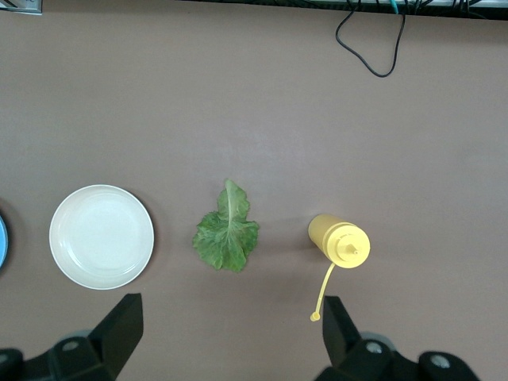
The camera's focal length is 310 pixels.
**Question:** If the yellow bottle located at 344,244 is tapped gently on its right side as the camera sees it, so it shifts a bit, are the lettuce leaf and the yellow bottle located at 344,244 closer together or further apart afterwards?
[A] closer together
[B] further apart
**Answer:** A

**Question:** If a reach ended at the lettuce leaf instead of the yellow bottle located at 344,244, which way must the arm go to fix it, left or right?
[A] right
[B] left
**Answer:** A

